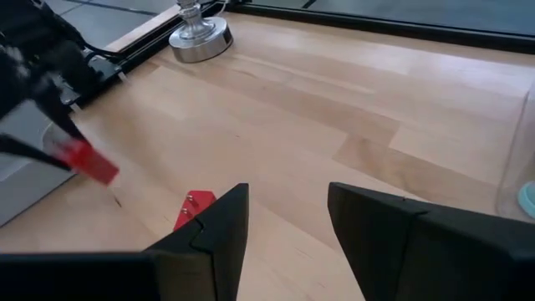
### how much to move the arm left or right and up or down so it lines up with the red block at x=201, y=199
Give it in cm. Positive means right and down.
(-7.2, +7.9)

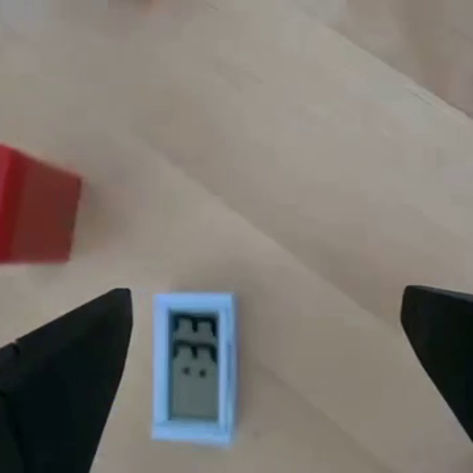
### how much to move the arm left or right and up or down so it lines up with the red block at x=7, y=197
Give it in cm. Use signs: + is right and down.
(-9.4, -1.3)

